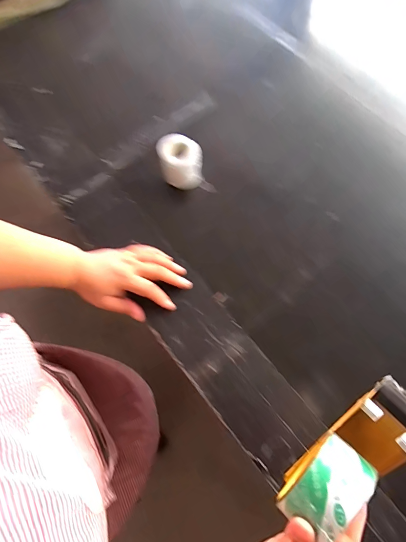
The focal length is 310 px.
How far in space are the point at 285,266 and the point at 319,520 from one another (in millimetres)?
331

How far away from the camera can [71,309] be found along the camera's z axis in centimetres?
114.6

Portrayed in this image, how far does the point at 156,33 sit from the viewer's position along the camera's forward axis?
0.849 m

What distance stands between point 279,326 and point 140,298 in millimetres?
211

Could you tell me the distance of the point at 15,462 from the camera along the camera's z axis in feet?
0.744

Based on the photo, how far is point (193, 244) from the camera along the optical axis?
54.5 cm

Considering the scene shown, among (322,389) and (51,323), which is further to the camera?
(51,323)

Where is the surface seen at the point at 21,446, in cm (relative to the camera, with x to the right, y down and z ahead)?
(-14.3, 13.8, 24.0)

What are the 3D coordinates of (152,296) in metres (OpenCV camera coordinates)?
(-0.075, 0.038, 0.457)

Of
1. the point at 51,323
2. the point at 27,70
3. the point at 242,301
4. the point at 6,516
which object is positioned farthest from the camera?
the point at 51,323

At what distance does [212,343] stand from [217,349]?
0.49 inches

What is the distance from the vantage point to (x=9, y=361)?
10.06 inches

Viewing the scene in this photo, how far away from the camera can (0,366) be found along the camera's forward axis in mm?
244

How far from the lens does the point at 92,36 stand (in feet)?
2.558

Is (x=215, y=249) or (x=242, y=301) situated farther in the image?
(x=215, y=249)

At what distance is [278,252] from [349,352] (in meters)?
0.187

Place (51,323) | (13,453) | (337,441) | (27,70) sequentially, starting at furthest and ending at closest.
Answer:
(51,323), (27,70), (337,441), (13,453)

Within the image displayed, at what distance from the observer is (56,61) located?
0.810 meters

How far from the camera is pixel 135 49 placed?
886 millimetres

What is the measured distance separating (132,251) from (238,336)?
0.207 m

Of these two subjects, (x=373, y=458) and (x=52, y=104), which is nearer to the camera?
(x=373, y=458)

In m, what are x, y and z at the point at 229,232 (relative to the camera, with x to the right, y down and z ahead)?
(0.046, -0.068, 0.538)

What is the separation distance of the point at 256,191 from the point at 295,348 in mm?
272
